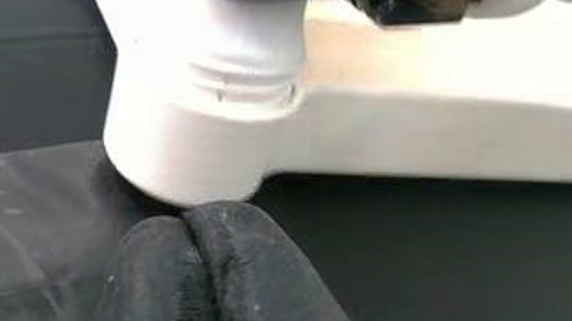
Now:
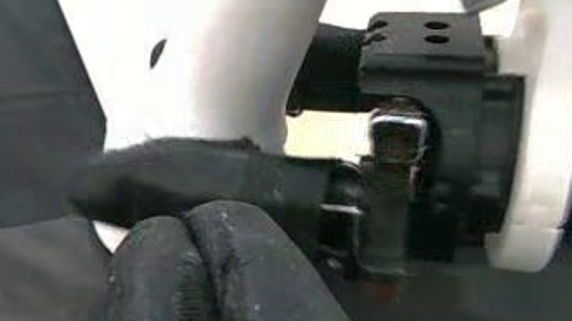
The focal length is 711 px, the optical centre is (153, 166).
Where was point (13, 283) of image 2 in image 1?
[41, 195]
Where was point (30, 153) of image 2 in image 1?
[58, 85]
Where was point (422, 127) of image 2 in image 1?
moved
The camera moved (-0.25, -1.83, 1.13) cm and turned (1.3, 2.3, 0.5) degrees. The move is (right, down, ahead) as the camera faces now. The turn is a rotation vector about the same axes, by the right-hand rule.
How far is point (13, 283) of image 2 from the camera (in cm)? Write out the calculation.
Same point in image 1: (41, 195)
Lens distortion: small
Without the rotation = (41, 195) rotated by (-1.3, -2.3, -0.5) degrees = (12, 213)
Parallax in y = 213 - 283 = -70 px
Pixels from centre = 213 - 166 = 47 px
Depth = (focal length · move down - pixels from centre · move ahead) / parallax = (711 · (-1.83) - 47 · 1.13) / (-70) = (-1301.13 - 53.11) / (-70) = -1354.24 / (-70) = 19.3 cm
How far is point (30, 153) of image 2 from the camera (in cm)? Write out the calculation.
Same point in image 1: (58, 85)
Lens distortion: small
Without the rotation = (58, 85) rotated by (-1.3, -2.3, -0.5) degrees = (28, 102)
Parallax in y = 102 - 153 = -51 px
Pixels from centre = 102 - 166 = -64 px
Depth = (focal length · move down - pixels from centre · move ahead) / parallax = (711 · (-1.83) - (-64) · 1.13) / (-51) = (-1301.13 - (-72.32)) / (-51) = -1228.81 / (-51) = 24.1 cm
